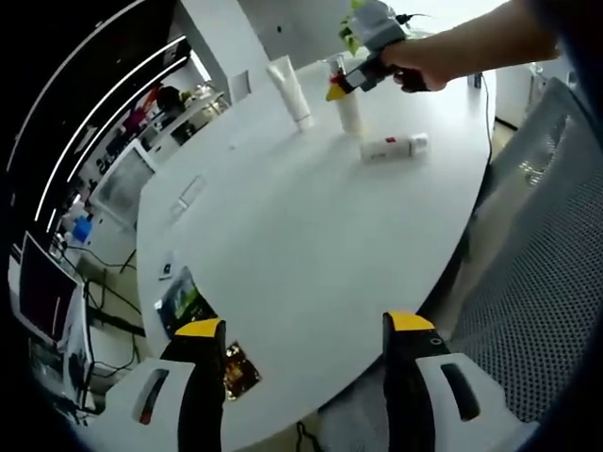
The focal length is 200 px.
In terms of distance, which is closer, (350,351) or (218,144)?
(350,351)

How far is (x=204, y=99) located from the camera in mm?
2272

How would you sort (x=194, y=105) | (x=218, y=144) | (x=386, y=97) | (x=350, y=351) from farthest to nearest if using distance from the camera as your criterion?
(x=194, y=105) → (x=218, y=144) → (x=386, y=97) → (x=350, y=351)

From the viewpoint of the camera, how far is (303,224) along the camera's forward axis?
0.278 metres

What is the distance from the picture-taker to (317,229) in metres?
0.266

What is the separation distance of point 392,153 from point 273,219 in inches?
8.52

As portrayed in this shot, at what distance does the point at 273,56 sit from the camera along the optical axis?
7.946ft

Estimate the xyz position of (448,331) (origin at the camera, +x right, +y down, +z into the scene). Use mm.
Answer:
(144, 106, 140)

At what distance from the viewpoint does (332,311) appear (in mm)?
200

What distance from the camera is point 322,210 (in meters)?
0.281

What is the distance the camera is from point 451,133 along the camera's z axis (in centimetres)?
27.8

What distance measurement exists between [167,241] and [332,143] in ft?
1.402

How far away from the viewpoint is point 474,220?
0.191m

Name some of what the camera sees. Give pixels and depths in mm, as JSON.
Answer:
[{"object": "table", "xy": [283, 235], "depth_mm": 279}, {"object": "bottle", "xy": [350, 107], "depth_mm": 307}]

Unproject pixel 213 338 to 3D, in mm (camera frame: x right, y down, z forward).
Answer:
(-47, 58, 83)

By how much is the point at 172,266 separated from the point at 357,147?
0.424m

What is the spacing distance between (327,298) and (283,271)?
0.069 metres

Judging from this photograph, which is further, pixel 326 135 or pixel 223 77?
pixel 223 77
